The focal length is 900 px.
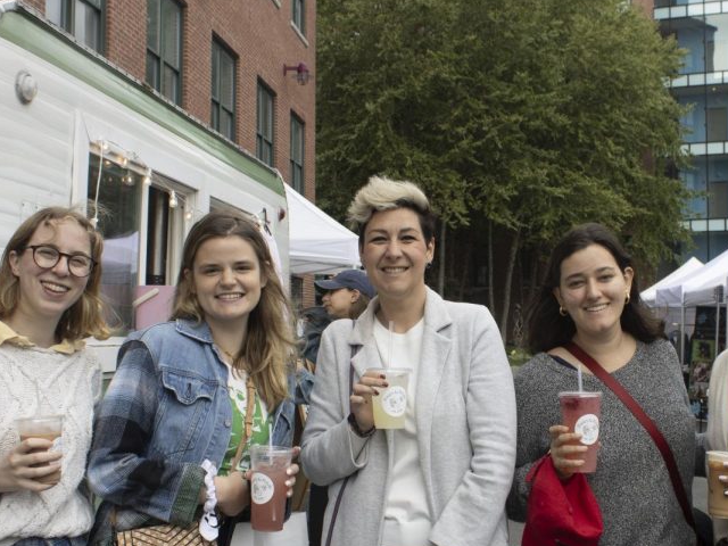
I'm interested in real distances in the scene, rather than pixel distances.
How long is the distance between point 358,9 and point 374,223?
79.8ft

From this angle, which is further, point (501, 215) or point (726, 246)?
point (726, 246)

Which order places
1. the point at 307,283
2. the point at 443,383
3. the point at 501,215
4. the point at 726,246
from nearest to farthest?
the point at 443,383, the point at 307,283, the point at 501,215, the point at 726,246

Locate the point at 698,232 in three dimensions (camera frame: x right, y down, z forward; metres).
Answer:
(17.28, -2.11, 45.01)

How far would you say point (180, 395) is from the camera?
2455mm

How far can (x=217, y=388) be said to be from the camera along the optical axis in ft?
8.24

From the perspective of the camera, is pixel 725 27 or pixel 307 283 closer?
pixel 307 283

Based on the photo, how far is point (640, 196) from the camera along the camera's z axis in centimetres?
2935

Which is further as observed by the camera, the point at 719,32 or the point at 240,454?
the point at 719,32

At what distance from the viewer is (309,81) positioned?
20924 mm

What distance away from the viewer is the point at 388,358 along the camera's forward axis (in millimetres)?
2506

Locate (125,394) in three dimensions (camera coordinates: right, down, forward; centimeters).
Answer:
(-61, 32, 241)

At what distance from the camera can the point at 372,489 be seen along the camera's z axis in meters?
2.36

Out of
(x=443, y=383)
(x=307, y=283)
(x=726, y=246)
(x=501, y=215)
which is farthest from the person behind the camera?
(x=726, y=246)

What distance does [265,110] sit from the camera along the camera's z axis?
18657 millimetres

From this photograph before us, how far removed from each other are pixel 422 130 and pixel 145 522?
2410 cm

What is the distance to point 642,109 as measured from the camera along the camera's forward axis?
89.4 ft

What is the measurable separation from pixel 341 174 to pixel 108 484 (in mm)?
24454

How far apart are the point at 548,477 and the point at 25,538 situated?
131 cm

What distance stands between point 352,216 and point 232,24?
47.5ft

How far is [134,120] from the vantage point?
472 cm

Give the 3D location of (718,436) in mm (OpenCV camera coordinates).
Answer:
(1023, 471, 2496)

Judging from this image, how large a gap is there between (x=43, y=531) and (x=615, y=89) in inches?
1047
